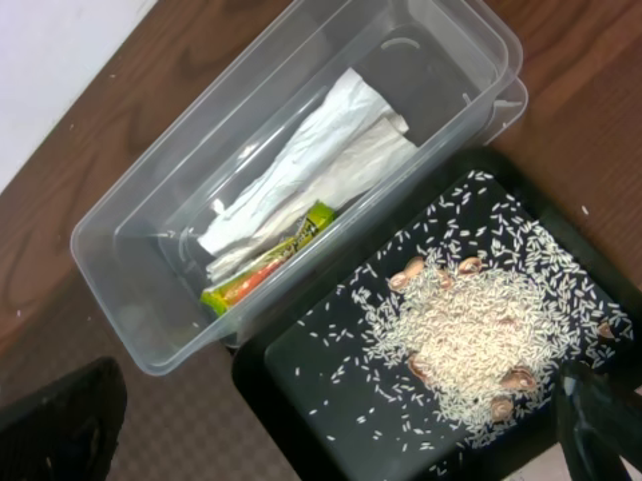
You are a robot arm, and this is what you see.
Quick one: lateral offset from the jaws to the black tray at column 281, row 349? 1.8 inches left
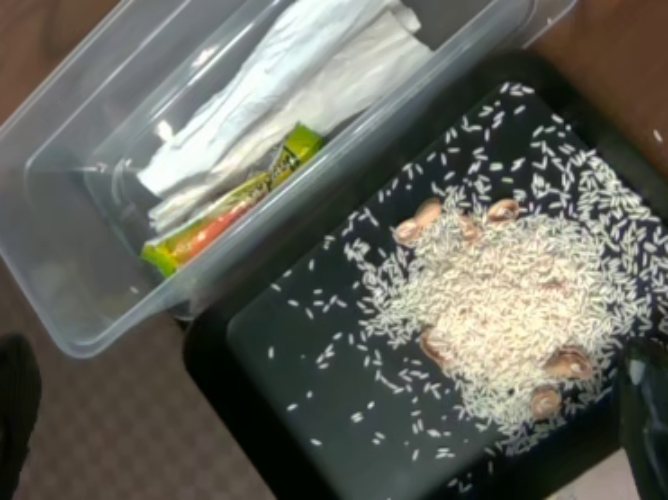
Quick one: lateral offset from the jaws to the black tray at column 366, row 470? 1.1 inches right
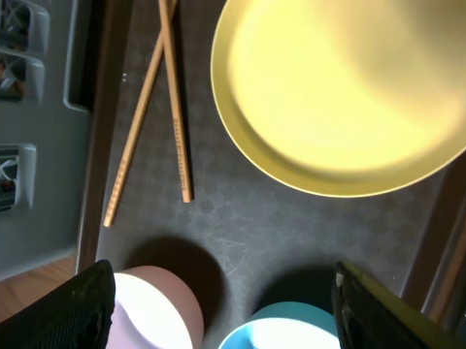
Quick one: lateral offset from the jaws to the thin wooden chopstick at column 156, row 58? 2.2 inches left
